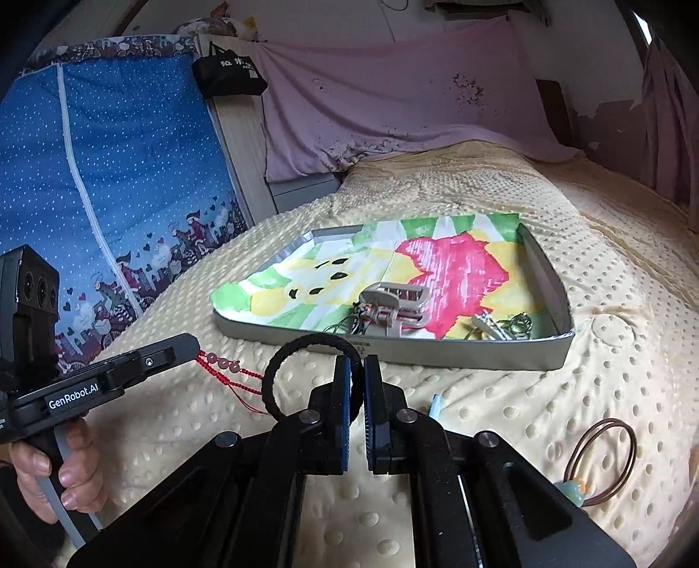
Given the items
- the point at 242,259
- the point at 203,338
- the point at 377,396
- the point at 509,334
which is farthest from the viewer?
the point at 242,259

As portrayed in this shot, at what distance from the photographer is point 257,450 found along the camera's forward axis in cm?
6.2

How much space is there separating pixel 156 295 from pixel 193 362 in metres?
0.739

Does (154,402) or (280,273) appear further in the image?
(280,273)

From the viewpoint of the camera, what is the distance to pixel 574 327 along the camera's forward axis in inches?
5.33

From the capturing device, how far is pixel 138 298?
0.706 metres

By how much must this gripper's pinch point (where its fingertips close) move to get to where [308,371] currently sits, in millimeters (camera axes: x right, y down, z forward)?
(-36, 25, 82)

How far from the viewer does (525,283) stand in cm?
24.3

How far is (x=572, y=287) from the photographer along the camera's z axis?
216 mm

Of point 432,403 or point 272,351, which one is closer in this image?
point 432,403

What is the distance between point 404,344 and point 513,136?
157.8 centimetres

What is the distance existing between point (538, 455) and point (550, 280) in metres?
0.166

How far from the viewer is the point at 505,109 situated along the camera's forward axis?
107.3 cm

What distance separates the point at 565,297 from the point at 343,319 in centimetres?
20.4

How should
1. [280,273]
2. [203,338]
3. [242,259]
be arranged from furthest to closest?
1. [242,259]
2. [280,273]
3. [203,338]

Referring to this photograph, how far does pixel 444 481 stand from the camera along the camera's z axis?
0.045m

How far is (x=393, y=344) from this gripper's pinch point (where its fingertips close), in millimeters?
62

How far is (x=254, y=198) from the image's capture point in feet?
4.501

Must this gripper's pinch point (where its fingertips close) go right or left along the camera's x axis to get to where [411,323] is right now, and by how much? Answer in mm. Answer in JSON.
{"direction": "right", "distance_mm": 50}

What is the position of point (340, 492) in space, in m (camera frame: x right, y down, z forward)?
(-0.006, 0.115, 0.126)

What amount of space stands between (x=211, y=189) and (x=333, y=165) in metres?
0.623

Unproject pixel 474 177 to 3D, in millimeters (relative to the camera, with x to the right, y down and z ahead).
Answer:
(390, -372, 727)

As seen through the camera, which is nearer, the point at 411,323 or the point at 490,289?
the point at 411,323

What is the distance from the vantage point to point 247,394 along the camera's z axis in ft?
0.671

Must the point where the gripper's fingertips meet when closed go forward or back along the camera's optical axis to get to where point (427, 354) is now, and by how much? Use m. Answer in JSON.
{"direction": "forward", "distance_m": 0.051}

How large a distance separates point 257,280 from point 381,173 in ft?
3.148

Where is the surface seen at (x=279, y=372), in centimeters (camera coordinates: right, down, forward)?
(-6.1, 6.6, 21.6)
